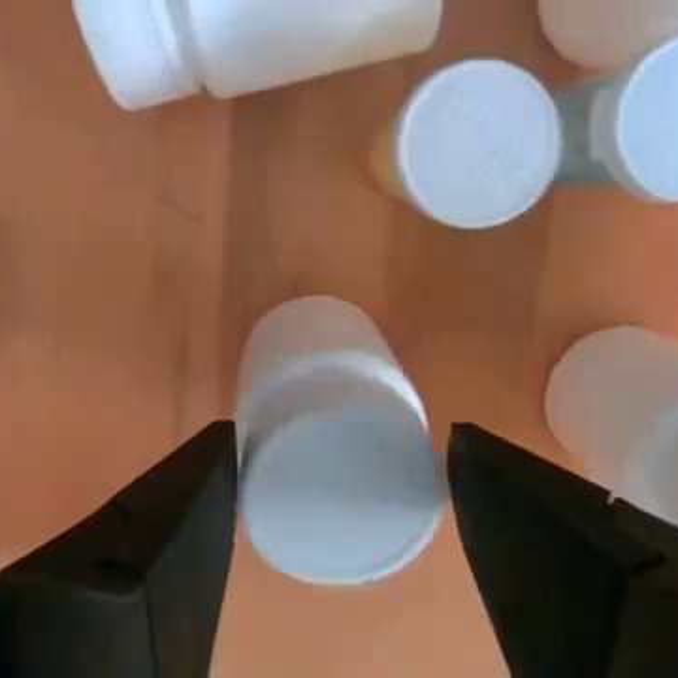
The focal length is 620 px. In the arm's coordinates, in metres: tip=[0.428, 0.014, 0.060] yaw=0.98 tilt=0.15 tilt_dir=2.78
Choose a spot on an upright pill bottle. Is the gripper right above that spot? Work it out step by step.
Upright pill bottle: at (326, 449)
Spot straight below the gripper: (354, 446)
Gap right in the picture ≈ -0.005 m
Gap up in the picture ≈ 0.006 m
Picture right, in the arm's axes = (cos(yaw), sin(yaw)) = (cos(0.98), sin(0.98)) = (0.557, 0.830)
Picture up, in the arm's axes = (-sin(yaw), cos(yaw)) = (-0.830, 0.557)
Move = gap right * picture right + gap up * picture up = -0.005 * (0.557, 0.830) + 0.006 * (-0.830, 0.557) = (-0.008, -0.001) m
New position = tip + move = (0.428, 0.014) + (-0.008, -0.001) = (0.420, 0.013) m
Distance to move = sqrt((-0.008)^2 + (-0.001)^2) = 0.008 m
Lined up (within 0.02 m)? 0.008 < 0.02, so yes
